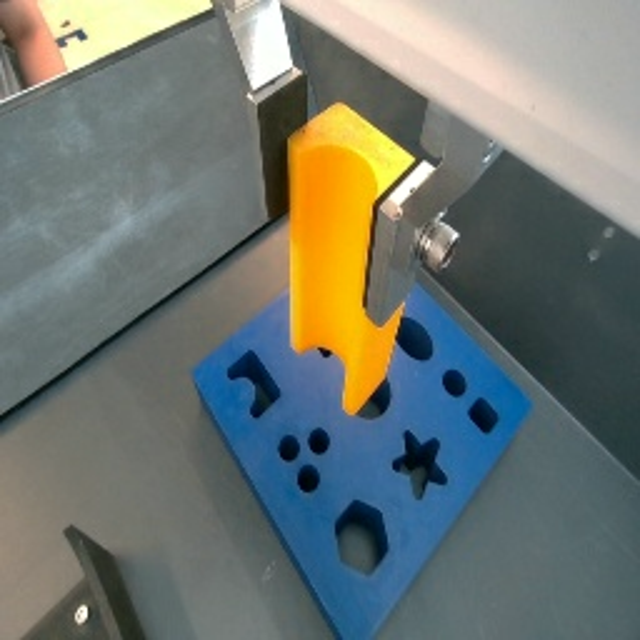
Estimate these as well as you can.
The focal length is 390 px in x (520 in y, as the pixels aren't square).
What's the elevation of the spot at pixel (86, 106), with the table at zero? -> Its height is 5 inches.
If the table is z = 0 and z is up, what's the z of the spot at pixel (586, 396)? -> It's 1 inch up.
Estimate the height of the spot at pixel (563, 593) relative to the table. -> It's 0 inches up.
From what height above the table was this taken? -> The camera is at 15 inches.
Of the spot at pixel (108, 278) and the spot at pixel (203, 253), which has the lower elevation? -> It's the spot at pixel (203, 253).
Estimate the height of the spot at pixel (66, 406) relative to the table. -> Its height is 0 inches.
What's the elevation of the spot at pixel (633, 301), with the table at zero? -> It's 4 inches up.
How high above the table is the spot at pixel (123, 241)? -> It's 2 inches up.
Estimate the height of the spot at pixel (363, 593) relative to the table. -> It's 2 inches up.
